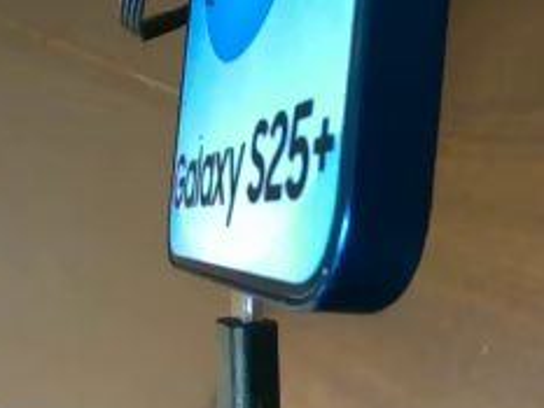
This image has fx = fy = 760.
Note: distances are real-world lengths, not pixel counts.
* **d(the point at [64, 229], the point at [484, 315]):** 20 in
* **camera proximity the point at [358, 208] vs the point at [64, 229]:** the point at [358, 208]
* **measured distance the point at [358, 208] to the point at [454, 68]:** 23 in
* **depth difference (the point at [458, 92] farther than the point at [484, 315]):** 6 in
